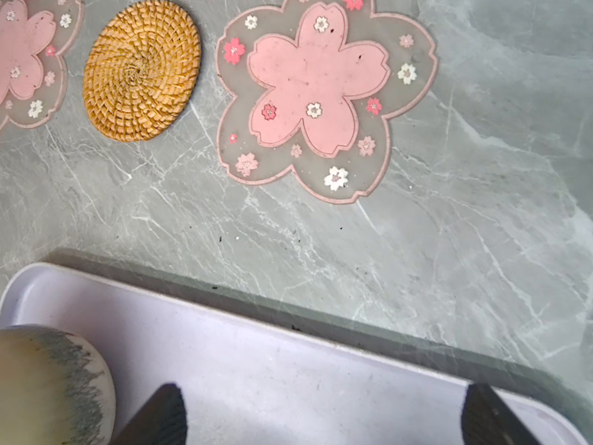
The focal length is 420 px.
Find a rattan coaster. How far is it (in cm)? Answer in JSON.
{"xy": [142, 67], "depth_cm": 32.1}
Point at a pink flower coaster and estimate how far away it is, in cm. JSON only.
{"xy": [326, 67], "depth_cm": 28.0}
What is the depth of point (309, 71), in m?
0.28
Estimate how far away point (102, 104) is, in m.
0.33
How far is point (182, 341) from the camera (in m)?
0.27
